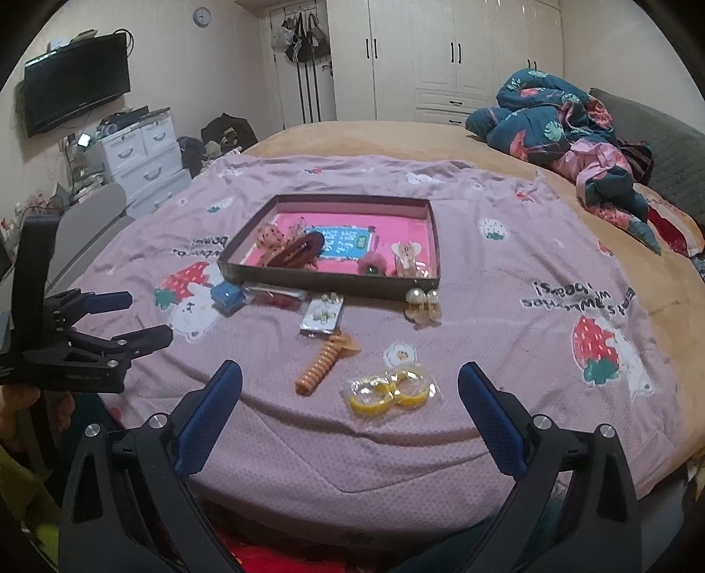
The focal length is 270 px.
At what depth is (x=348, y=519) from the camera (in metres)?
0.164

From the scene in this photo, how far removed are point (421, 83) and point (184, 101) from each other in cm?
213.9

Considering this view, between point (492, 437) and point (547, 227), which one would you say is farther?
point (547, 227)

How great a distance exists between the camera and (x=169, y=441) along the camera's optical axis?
0.191 feet

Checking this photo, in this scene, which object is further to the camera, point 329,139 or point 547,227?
point 329,139

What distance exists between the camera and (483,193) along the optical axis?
0.547m

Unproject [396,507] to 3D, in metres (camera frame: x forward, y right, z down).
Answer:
(0.165, 0.038, 0.176)

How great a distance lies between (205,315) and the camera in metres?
0.322

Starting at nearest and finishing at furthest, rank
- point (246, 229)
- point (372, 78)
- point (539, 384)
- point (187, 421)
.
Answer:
1. point (187, 421)
2. point (539, 384)
3. point (246, 229)
4. point (372, 78)

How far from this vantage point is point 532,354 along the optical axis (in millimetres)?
243

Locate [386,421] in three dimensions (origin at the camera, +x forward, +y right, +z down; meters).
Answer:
(0.213, 0.031, 0.113)

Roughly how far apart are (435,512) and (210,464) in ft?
0.665

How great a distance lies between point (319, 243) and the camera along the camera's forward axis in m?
0.404

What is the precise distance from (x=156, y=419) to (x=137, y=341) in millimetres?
117

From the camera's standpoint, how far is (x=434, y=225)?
0.401 m

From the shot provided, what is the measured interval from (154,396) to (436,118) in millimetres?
2850

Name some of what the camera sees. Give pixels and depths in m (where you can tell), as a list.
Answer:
- shallow dark tray [335,284]: 0.332 m
- orange spiral hair clip [326,364]: 0.258 m
- rumpled teal floral quilt [555,124]
- pale clip [408,258]: 0.338 m
- small blue box [227,298]: 0.316 m
- dark red hair clip [300,252]: 0.383 m

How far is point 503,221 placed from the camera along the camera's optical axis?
1.451 feet
